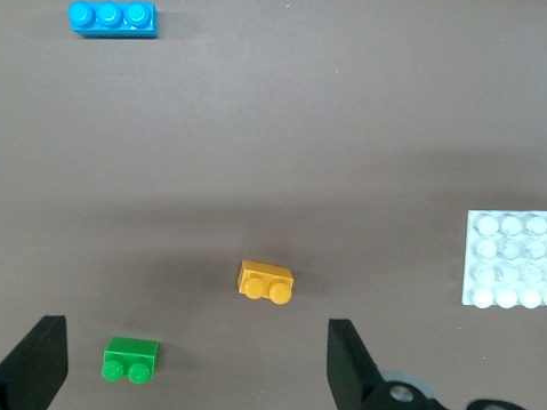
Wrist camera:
- Seen from the camera, does reaching the green brick at (130, 358) from its right put the hand between the yellow block at (260, 280) and the green brick at (130, 358)?
- Yes
- Looking at a see-through print of this image from behind, is the yellow block at (260, 280) to the right or left of the green brick at (130, 358)?
- Left
